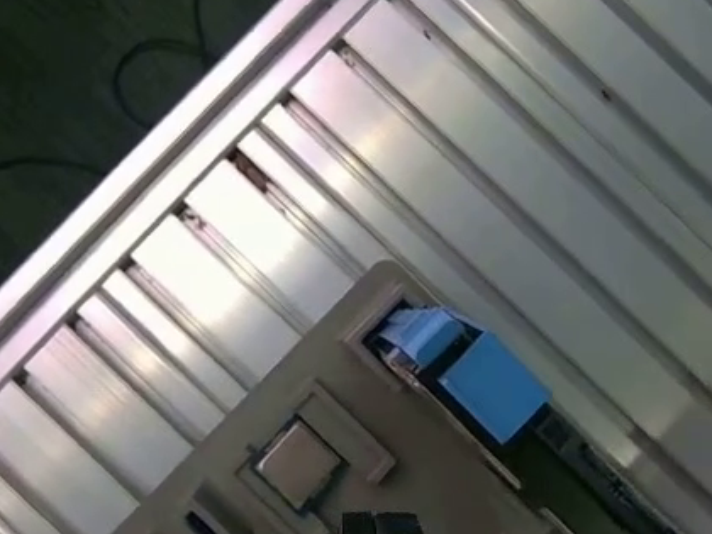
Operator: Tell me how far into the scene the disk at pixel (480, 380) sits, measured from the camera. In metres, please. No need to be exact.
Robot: approximately 0.19 metres
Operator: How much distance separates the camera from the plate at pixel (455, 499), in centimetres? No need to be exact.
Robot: approximately 34 centimetres
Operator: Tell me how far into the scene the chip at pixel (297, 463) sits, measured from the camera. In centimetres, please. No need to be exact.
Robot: approximately 33 centimetres
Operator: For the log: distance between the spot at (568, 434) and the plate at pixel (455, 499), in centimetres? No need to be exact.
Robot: approximately 16 centimetres
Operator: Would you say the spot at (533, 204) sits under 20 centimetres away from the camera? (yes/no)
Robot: no
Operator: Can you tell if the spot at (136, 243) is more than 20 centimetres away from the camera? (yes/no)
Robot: yes
